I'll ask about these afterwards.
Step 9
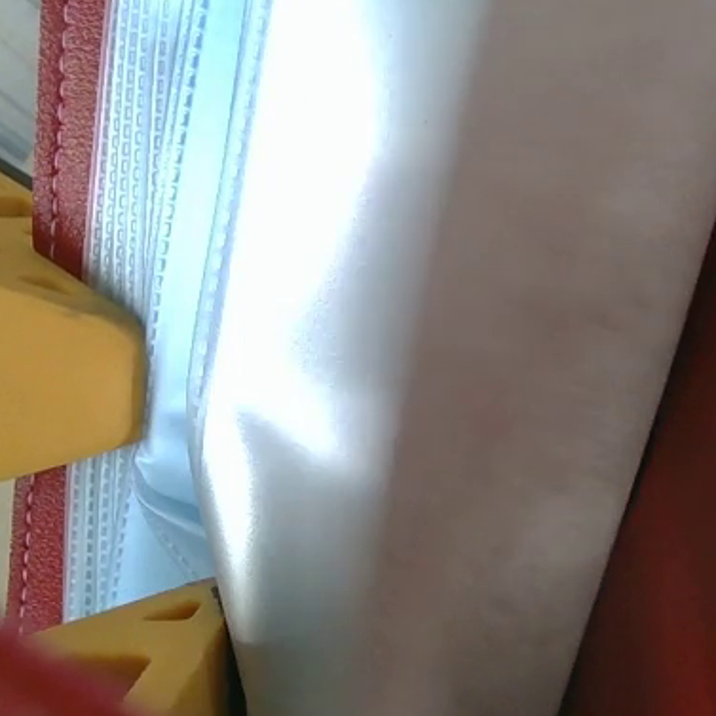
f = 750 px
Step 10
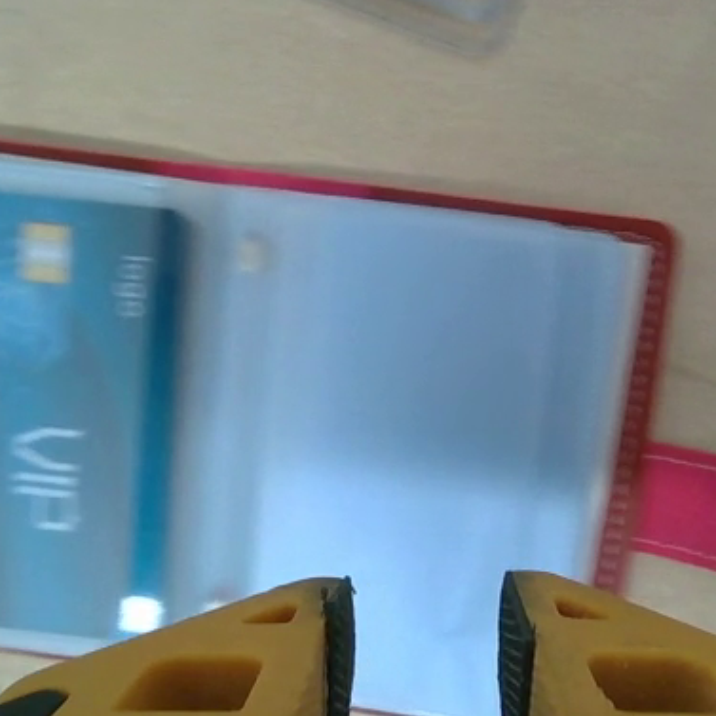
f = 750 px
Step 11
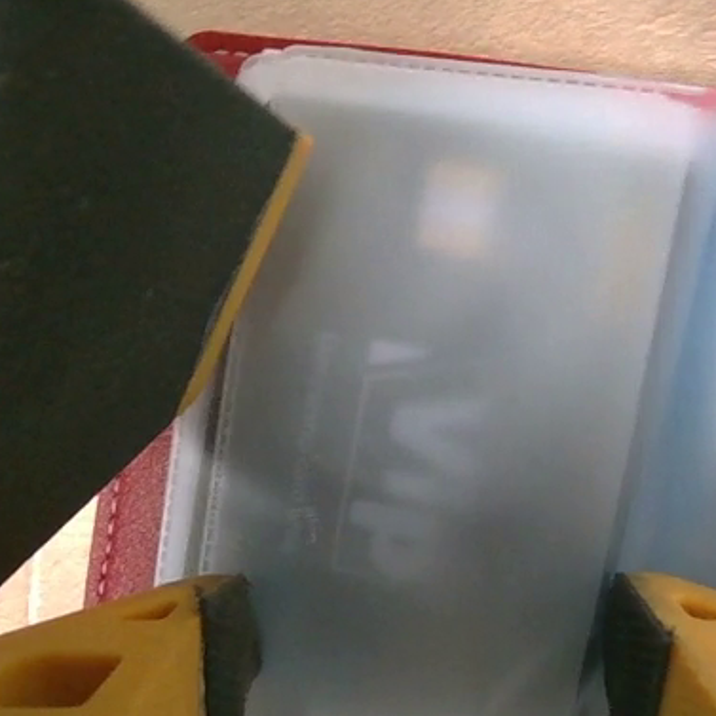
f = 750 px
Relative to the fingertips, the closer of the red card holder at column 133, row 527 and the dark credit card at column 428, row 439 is the dark credit card.
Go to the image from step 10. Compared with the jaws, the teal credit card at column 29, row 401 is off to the left.
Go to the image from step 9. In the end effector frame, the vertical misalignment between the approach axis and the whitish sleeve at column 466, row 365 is 4 centimeters up.
